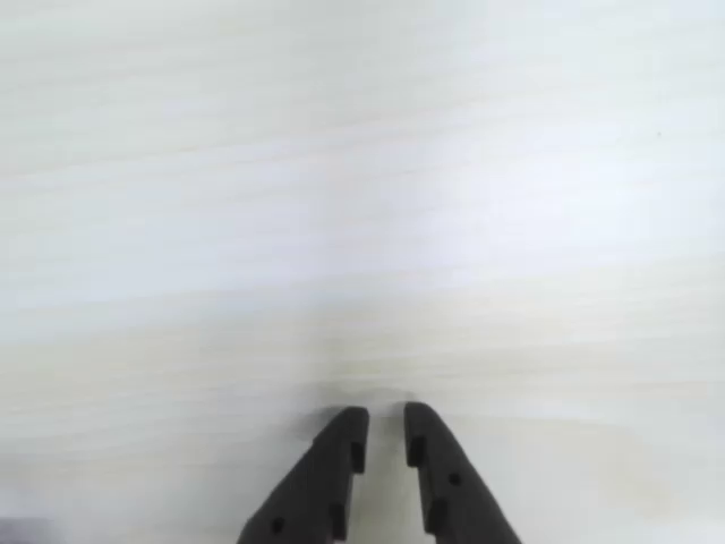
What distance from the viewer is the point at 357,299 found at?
12.4 cm

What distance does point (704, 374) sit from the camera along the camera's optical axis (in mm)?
120

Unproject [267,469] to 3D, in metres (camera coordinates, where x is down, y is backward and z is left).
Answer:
(0.057, -0.131, 0.021)

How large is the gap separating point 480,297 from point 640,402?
0.196 ft

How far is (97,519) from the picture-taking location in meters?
0.14

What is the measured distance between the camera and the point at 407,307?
0.12m

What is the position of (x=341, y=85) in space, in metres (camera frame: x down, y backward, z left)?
(-0.067, -0.124, -0.003)

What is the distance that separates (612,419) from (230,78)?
16.2 centimetres

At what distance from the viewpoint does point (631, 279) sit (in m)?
0.12

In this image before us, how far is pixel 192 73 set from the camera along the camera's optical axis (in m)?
0.13

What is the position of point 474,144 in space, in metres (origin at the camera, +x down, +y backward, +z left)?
(-0.047, -0.121, -0.044)

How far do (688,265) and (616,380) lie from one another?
0.04m

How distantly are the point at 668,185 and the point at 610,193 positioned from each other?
1.8 cm

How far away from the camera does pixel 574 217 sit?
119 millimetres

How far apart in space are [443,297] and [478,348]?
2.0cm

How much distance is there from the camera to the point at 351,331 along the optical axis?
126mm

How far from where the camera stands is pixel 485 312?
0.12 m

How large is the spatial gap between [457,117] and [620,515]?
13.5 centimetres
